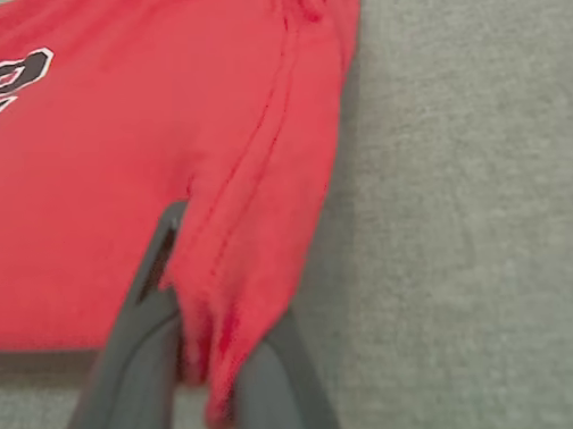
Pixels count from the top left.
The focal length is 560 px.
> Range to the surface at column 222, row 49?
17.5 cm.
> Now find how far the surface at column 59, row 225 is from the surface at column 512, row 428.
11.9 cm.
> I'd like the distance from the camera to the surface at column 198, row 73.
17.2 cm.
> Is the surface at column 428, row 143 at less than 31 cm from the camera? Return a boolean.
True
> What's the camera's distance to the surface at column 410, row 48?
17.9 cm.
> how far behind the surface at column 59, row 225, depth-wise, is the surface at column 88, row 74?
5.3 cm.
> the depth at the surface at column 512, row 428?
10.9 cm.
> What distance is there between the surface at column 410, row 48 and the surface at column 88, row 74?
11.8 cm.
